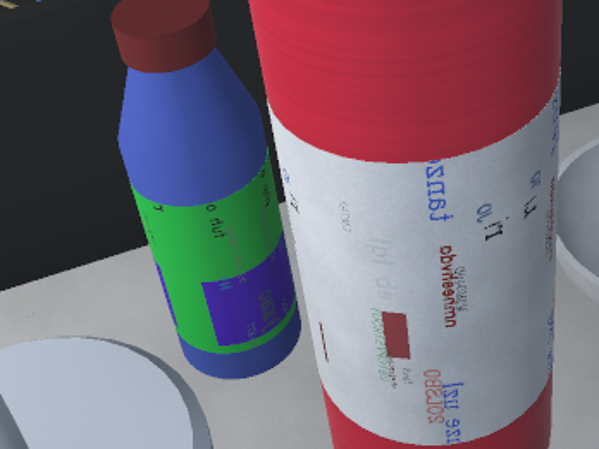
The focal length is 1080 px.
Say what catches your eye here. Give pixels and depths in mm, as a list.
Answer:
- bottle [203, 186]: 343 mm

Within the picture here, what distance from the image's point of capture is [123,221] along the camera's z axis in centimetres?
45.5

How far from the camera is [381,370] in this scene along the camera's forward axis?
308 mm

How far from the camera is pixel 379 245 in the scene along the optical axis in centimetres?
27.2

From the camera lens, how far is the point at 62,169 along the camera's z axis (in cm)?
42.9

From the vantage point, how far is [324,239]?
0.930 ft

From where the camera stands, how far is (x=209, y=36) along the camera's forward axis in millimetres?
325
